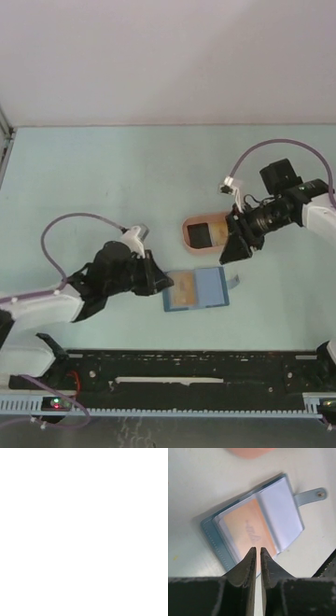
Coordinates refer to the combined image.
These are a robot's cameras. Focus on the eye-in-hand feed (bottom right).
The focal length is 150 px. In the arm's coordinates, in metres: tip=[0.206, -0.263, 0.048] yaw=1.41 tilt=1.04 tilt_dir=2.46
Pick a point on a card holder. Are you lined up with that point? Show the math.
Card holder: pixel (250, 521)
Going straight down, the gripper lands at: (238, 546)
Gap right in the picture ≈ 0.017 m
Gap up in the picture ≈ 0.030 m
Picture right, in the arm's axes = (cos(yaw), sin(yaw)) = (cos(1.41), sin(1.41)) = (0.160, 0.987)
Picture up, in the arm's axes = (-sin(yaw), cos(yaw)) = (-0.987, 0.160)
Move = gap right * picture right + gap up * picture up = 0.017 * (0.160, 0.987) + 0.030 * (-0.987, 0.160) = (-0.027, 0.022) m
Goal = tip + move = (0.206, -0.263) + (-0.027, 0.022) = (0.179, -0.241) m
Length of the move = sqrt((-0.027)^2 + 0.022^2) = 0.035 m
Lined up (within 0.02 m)? 0.035 >= 0.02, so no
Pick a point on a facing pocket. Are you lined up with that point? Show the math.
Facing pocket: pixel (283, 515)
Going straight down, the gripper lands at: (238, 546)
Gap right in the picture ≈ 0.079 m
Gap up in the picture ≈ 0.041 m
Picture right, in the arm's axes = (cos(yaw), sin(yaw)) = (cos(1.41), sin(1.41)) = (0.160, 0.987)
Picture up, in the arm's axes = (-sin(yaw), cos(yaw)) = (-0.987, 0.160)
Move = gap right * picture right + gap up * picture up = 0.079 * (0.160, 0.987) + 0.041 * (-0.987, 0.160) = (-0.028, 0.085) m
Goal = tip + move = (0.206, -0.263) + (-0.028, 0.085) = (0.178, -0.178) m
Length of the move = sqrt((-0.028)^2 + 0.085^2) = 0.089 m
Lined up (within 0.02 m)? 0.089 >= 0.02, so no
